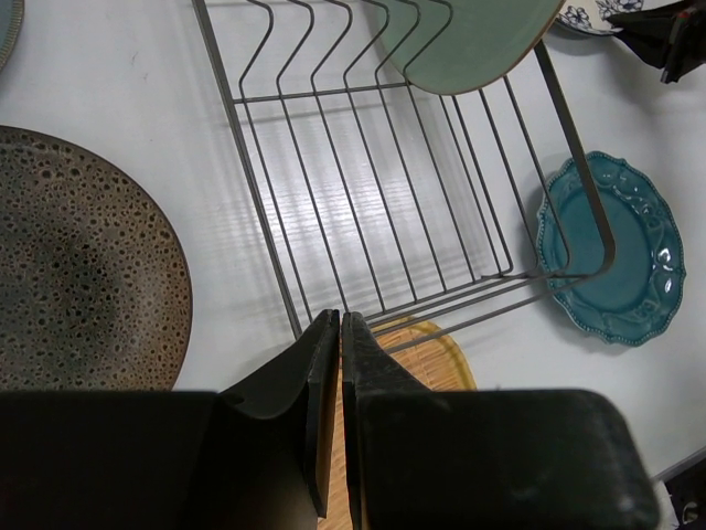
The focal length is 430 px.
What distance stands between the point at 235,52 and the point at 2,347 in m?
0.280

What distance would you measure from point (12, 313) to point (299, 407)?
0.296m

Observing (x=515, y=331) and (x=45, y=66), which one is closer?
(x=45, y=66)

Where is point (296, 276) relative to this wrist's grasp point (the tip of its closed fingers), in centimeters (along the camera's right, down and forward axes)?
(-4.2, -1.2, 19.8)

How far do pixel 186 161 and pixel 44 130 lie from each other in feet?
0.318

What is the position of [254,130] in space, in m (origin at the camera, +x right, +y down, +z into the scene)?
(-0.085, -0.117, 0.358)

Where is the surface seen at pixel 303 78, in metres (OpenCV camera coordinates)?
(-0.047, -0.171, 0.382)

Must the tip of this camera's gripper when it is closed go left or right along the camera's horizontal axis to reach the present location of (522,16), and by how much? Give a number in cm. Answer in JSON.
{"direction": "right", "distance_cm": 12.0}

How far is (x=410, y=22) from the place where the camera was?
372mm

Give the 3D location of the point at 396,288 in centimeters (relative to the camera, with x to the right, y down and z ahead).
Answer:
(3.5, 1.5, 37.7)

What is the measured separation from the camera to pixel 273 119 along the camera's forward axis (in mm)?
365

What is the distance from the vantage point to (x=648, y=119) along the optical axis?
53.2 cm

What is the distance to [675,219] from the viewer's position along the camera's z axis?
51.7 centimetres

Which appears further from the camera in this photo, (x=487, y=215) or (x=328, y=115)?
(x=487, y=215)

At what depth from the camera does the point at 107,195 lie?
30.3 cm

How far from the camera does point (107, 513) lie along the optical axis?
2.9 cm

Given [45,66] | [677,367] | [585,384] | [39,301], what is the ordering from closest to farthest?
1. [39,301]
2. [45,66]
3. [585,384]
4. [677,367]

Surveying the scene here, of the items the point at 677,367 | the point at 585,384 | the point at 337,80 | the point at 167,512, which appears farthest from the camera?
the point at 677,367

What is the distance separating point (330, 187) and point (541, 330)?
0.247m

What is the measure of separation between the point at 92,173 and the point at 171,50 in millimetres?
126

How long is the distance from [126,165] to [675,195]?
0.600 m

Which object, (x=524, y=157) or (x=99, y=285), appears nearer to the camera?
(x=99, y=285)

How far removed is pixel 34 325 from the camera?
0.919 ft

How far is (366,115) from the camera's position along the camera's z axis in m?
0.397

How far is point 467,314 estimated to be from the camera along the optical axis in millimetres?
398

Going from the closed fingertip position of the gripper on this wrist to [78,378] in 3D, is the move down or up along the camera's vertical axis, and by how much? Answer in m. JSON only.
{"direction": "down", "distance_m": 0.055}

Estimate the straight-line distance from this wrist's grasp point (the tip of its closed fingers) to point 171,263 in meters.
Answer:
0.203
